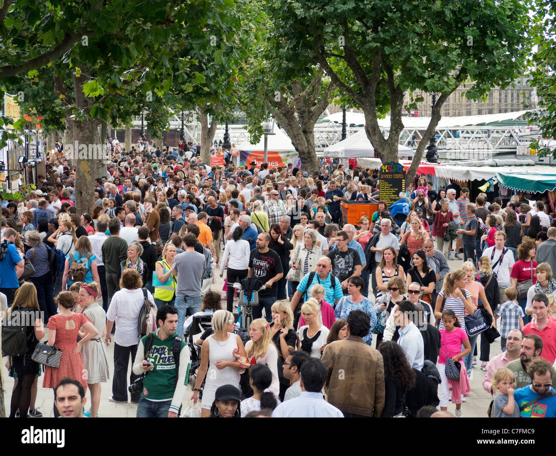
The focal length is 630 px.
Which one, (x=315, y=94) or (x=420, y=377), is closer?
(x=420, y=377)

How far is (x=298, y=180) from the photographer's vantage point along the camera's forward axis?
756 inches

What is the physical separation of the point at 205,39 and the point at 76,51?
4.98ft

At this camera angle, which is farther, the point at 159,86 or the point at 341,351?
the point at 159,86

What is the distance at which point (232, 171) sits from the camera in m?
29.8

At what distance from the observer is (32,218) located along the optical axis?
11242mm

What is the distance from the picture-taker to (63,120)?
19516 millimetres

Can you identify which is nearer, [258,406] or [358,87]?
[258,406]

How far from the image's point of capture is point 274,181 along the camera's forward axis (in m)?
20.2

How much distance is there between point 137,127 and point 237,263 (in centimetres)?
7088

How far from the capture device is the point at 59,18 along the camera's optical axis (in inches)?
255

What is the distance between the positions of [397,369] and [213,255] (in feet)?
23.7

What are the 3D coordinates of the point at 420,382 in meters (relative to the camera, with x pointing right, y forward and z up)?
(1.26, 5.55, -1.36)

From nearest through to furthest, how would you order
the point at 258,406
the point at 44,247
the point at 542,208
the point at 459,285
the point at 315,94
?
the point at 258,406
the point at 459,285
the point at 44,247
the point at 542,208
the point at 315,94

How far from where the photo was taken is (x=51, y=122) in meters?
16.6

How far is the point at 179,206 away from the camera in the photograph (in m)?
12.4

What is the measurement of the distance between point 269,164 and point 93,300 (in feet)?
76.7

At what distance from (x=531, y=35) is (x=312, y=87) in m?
10.3

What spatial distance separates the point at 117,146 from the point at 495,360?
140 feet

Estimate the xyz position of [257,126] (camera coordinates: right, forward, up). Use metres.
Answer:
(-0.84, 26.00, 4.19)

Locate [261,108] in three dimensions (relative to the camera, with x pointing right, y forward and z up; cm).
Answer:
(-68, 2514, 479)

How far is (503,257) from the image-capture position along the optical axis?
977cm

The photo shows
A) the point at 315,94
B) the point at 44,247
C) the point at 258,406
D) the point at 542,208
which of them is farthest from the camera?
the point at 315,94
